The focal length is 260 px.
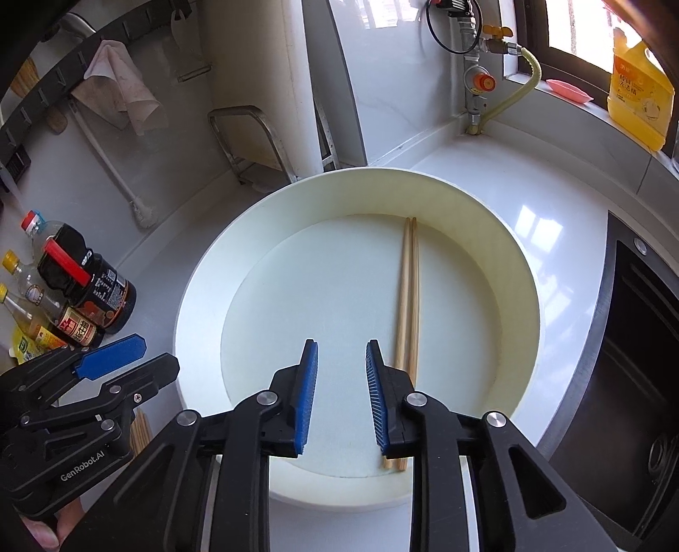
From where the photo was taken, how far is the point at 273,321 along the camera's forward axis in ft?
0.785

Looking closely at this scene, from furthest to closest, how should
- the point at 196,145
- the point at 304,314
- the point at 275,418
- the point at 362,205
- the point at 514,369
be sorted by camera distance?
the point at 196,145 → the point at 362,205 → the point at 304,314 → the point at 514,369 → the point at 275,418

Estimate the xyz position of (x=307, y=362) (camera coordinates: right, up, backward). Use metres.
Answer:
(-0.013, -0.029, -0.101)

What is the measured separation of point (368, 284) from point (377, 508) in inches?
7.23

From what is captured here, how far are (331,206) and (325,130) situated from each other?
4.09 inches

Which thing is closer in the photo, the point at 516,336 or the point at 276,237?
the point at 516,336

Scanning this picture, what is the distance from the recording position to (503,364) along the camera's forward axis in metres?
0.166

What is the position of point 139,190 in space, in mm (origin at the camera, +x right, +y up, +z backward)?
(-344, 169, -324)

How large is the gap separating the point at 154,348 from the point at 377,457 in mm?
311

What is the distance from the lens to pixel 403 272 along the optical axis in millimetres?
234

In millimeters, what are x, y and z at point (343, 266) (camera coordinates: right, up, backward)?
(3, 22, -257)

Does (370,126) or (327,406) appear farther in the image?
(370,126)

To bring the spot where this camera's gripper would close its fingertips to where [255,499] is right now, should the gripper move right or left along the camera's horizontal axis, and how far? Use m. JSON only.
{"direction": "left", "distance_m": 0.020}

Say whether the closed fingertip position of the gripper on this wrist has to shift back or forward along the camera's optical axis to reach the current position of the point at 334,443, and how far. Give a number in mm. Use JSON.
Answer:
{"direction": "forward", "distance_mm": 41}

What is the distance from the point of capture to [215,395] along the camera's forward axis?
189 millimetres

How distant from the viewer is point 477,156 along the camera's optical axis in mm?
364

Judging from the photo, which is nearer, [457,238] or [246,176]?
[457,238]

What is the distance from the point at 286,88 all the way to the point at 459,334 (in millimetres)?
280

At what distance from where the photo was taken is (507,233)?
0.172 meters

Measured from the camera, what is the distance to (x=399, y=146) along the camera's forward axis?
13.36 inches

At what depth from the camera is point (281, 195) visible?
26.1 centimetres

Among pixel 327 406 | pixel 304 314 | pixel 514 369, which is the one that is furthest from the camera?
pixel 304 314

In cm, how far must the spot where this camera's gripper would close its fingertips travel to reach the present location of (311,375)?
3.5

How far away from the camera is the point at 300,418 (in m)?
0.073

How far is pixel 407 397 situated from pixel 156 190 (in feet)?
1.590

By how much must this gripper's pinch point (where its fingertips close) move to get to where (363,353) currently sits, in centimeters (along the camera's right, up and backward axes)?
(1.7, -1.5, -7.6)

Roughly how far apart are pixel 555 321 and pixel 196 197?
56.9cm
